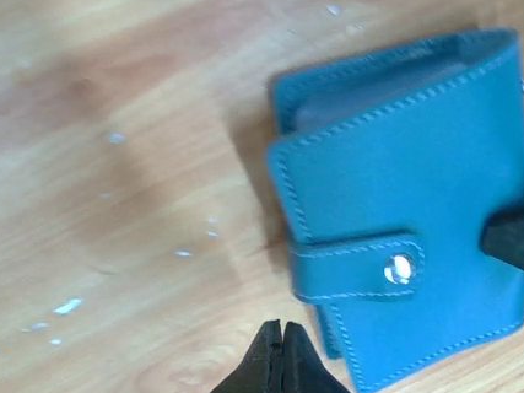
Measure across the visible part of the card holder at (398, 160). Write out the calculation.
Physical size ≈ 10.7 cm
Edge pixels: (382, 51), (444, 358)
Size in pixels = √((444 - 382)² + (358 - 51)²) = 313 px
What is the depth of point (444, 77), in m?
0.144
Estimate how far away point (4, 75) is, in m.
0.129
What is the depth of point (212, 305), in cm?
17.6
